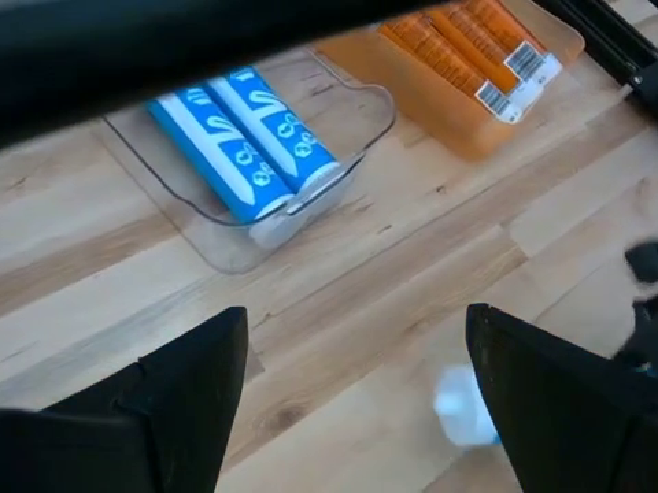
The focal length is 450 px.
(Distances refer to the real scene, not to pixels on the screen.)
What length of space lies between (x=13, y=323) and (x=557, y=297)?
46.1cm

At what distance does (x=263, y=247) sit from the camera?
374 millimetres

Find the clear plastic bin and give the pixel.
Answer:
(350, 165)

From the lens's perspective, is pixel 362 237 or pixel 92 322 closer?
pixel 92 322

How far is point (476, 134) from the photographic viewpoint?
0.442 meters

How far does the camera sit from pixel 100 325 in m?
0.324

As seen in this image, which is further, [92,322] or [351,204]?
[351,204]

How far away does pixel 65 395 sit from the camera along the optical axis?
29.9 centimetres

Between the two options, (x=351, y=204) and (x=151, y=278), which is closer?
(x=151, y=278)

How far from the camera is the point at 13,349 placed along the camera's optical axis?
303 millimetres

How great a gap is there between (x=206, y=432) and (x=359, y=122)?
1.367 feet

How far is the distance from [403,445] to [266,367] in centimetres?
12.1

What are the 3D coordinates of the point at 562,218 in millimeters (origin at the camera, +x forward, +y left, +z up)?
(472, -247, 30)

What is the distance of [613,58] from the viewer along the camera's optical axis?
582 millimetres

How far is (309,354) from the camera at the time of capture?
1.152ft

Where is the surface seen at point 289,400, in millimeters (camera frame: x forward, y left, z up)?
(334, 30, -117)

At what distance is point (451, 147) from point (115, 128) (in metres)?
0.328

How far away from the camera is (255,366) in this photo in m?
0.338
